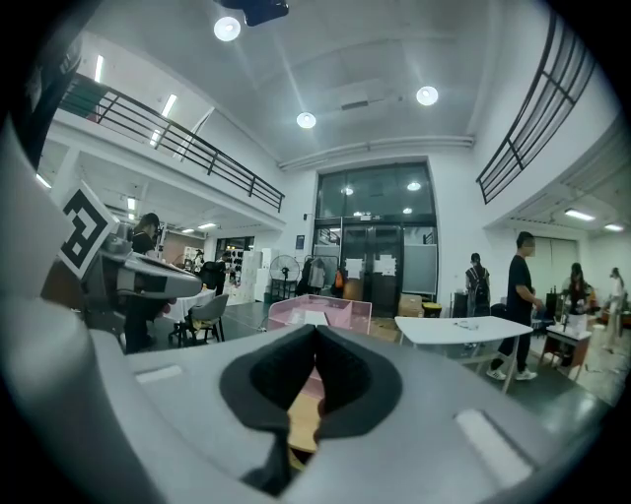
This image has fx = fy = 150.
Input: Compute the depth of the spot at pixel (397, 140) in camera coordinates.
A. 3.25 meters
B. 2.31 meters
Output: A
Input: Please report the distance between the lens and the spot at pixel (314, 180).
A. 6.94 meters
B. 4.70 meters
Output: B
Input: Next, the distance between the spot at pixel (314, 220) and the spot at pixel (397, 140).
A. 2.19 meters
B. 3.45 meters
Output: B
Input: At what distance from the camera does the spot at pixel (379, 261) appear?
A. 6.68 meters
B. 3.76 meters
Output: B
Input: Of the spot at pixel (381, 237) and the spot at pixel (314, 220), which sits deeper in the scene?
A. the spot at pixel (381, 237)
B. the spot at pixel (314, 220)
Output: B
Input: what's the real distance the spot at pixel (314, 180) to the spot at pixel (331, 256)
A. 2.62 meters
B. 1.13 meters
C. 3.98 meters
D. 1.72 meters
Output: A
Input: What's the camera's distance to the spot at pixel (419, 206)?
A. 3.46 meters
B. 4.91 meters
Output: A
